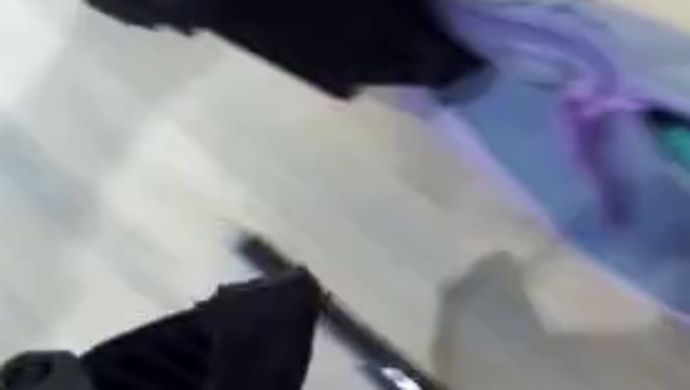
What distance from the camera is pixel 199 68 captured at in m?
0.425

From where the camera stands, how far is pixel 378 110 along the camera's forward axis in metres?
0.398

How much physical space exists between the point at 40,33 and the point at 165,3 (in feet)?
0.742

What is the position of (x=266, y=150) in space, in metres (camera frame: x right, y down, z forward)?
(-0.033, -0.019, 0.414)

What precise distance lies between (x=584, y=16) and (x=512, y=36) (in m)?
0.024

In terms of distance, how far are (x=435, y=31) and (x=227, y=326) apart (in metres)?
0.160

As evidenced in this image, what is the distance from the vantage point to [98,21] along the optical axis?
44.2 cm

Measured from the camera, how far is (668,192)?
30.1 centimetres

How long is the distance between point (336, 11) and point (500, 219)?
0.472 ft

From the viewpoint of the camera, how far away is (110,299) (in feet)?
1.433

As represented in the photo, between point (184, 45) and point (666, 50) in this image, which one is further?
point (184, 45)

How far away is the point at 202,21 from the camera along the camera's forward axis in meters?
0.252

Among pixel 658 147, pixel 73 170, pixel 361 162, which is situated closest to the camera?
pixel 658 147

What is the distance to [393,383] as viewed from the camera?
1.267 feet

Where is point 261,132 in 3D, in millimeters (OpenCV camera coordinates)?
(-35, -27, 415)

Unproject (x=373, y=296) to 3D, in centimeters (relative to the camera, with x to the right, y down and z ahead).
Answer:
(1.3, 4.4, 39.7)

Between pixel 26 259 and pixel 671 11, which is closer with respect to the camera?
pixel 671 11

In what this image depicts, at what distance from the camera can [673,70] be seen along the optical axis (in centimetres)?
27.1

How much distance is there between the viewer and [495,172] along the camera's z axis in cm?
34.6

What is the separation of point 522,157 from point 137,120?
189 millimetres

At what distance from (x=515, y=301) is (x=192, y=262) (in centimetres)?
14.6

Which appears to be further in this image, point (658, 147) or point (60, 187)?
point (60, 187)

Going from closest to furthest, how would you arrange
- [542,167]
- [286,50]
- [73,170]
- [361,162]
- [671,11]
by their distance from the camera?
[286,50] → [542,167] → [671,11] → [361,162] → [73,170]
